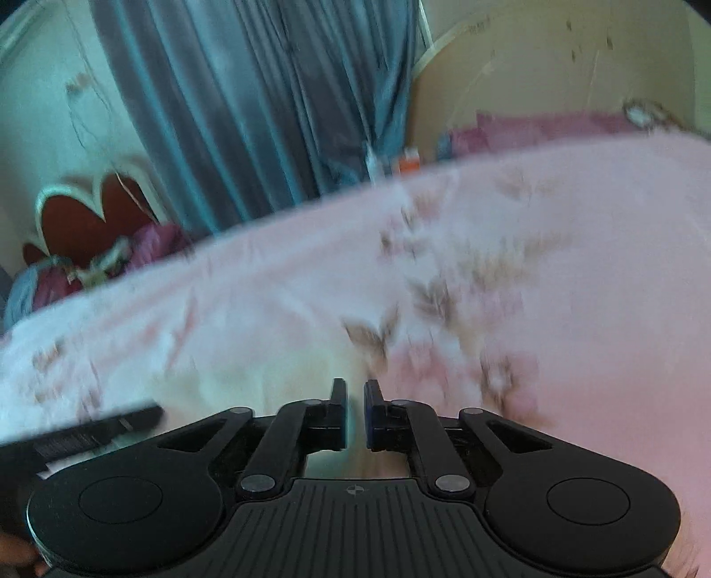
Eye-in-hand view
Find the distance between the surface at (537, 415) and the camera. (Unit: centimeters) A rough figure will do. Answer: 16 cm.
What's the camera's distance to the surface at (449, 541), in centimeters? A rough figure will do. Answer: 4 cm.
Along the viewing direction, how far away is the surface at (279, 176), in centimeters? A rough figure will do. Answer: 139 cm.
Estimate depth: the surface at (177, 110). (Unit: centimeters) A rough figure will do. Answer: 112 cm.
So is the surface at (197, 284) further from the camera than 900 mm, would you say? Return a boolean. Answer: False
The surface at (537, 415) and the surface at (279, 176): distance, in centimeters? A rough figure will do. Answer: 146 cm.
